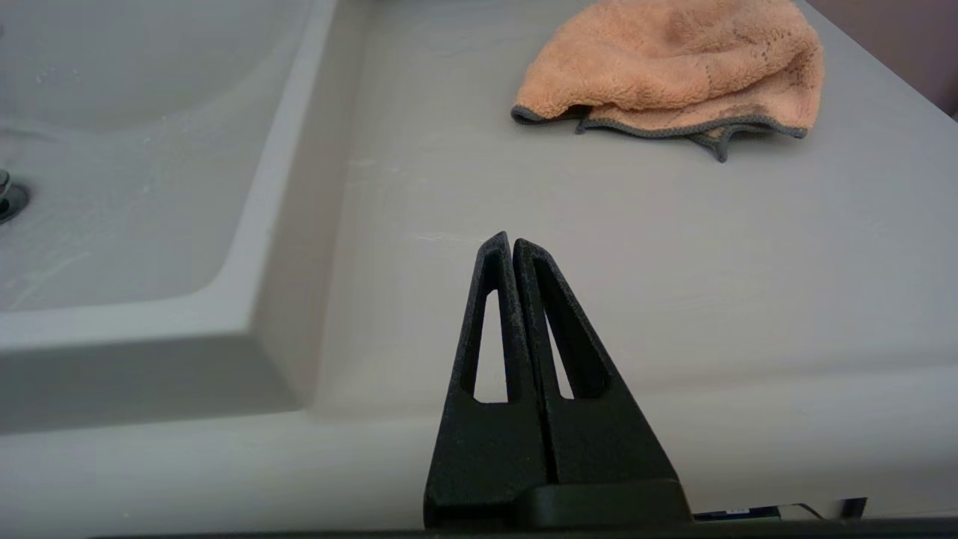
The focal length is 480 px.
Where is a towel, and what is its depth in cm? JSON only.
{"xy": [700, 69], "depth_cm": 27.7}
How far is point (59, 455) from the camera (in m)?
0.19
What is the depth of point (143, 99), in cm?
39.4
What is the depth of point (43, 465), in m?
0.19
